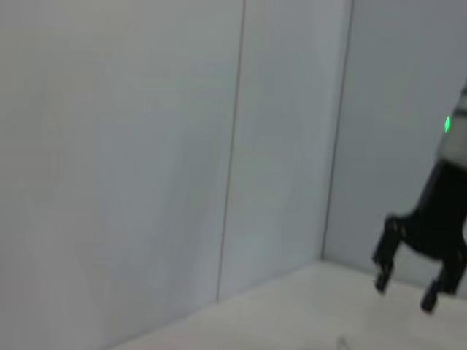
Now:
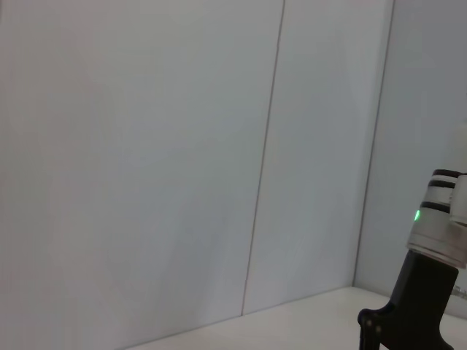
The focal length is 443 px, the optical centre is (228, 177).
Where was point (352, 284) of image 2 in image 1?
[323, 257]
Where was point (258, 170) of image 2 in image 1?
[231, 156]
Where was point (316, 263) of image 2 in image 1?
[289, 241]
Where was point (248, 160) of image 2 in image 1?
[221, 146]
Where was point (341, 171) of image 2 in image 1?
[312, 149]
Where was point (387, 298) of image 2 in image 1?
[356, 270]
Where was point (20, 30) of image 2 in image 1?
out of view
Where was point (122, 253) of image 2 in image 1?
[96, 252]
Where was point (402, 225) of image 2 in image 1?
[371, 199]
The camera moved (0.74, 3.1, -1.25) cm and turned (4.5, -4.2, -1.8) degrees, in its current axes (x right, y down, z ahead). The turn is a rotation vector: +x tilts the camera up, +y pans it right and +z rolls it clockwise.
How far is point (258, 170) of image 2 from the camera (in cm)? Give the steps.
In image 1: (231, 156)
Lens distortion: small
Without the rotation = (231, 156) rotated by (-4.5, 4.2, 1.8) degrees = (264, 191)
Disparity in y = 191 - 170 = 21 px
Pixels from centre = 191 - 177 = 14 px
Depth = (focal length * move down - pixels from centre * move ahead) / disparity = (443 * 3.1 - 14 * (-1.25)) / 21 = (1373.3 - (-17.5)) / 21 = 1390.8 / 21 = 66.2 cm
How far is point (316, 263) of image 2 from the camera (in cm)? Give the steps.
In image 1: (289, 241)
Lens distortion: small
Without the rotation = (289, 241) rotated by (-4.5, 4.2, 1.8) degrees = (321, 281)
Disparity in y = 281 - 263 = 18 px
Pixels from centre = 281 - 177 = 104 px
Depth = (focal length * move down - pixels from centre * move ahead) / disparity = (443 * 3.1 - 104 * (-1.25)) / 18 = (1373.3 - (-130)) / 18 = 1503.3 / 18 = 83.5 cm
